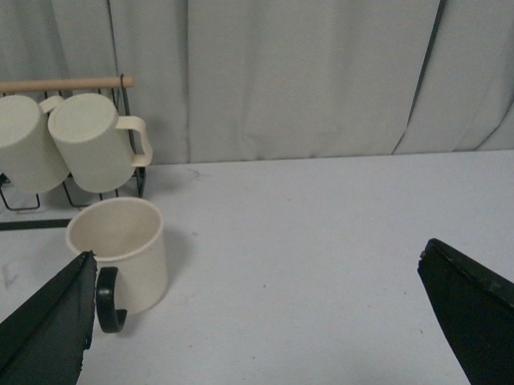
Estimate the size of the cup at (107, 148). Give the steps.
Physical size ≈ 11.6 cm
Endpoints: (79, 94), (125, 182)
Size in the image = √((125 − 79)² + (182 − 94)²) = 99 px
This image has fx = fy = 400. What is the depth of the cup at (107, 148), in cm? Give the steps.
Distance from the camera = focal length × physical size / size in the image = 400 × 11.6 / 99 = 46.9 cm
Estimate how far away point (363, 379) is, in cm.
33.6
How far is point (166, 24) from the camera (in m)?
0.510
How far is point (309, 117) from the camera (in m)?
0.602
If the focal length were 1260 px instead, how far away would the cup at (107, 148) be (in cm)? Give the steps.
Distance from the camera = focal length × physical size / size in the image = 1260 × 11.6 / 99 = 147.6 cm
